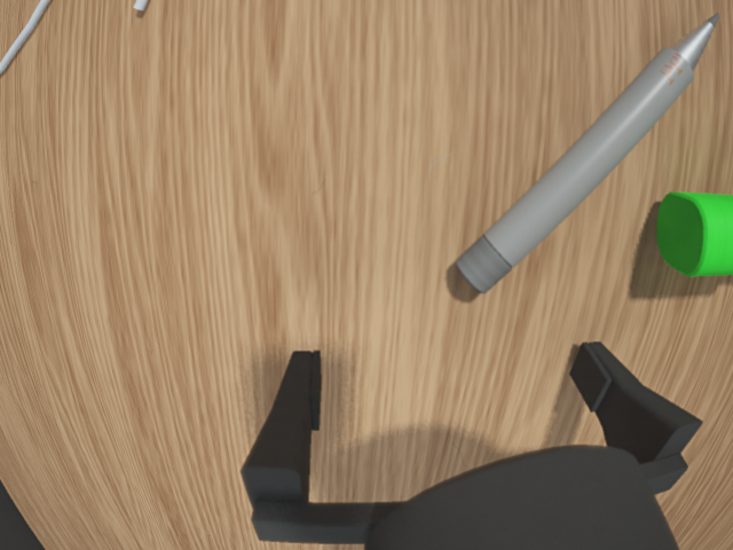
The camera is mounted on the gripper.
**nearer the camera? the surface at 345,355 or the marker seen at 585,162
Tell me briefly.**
The marker seen at 585,162, it seems.

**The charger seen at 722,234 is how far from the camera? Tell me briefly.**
Somewhere near 0.083 m.

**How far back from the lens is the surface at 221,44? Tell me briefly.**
About 0.114 m from the camera.

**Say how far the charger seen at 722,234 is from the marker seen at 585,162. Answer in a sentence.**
It's about 0.045 m.

